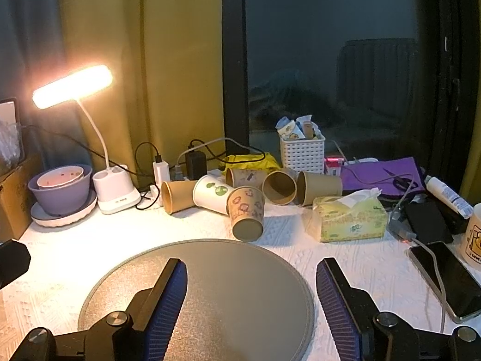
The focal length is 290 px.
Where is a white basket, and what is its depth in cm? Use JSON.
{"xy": [305, 154], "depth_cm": 64.1}
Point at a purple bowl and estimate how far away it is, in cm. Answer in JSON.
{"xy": [63, 200], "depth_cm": 51.5}
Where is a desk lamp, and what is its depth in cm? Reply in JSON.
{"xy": [117, 193], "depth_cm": 61.5}
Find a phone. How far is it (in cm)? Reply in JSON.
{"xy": [466, 296], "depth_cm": 28.8}
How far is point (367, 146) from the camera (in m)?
0.974
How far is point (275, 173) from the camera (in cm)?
59.9
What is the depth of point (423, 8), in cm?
81.2
